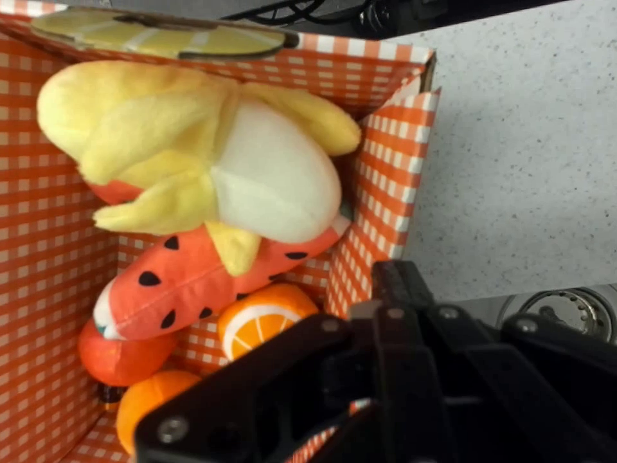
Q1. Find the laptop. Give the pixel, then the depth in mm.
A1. I'd need a view that shows the laptop, and this one doesn't.

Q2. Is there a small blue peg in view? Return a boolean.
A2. false

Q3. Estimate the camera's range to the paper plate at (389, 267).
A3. I can't find the paper plate in this picture.

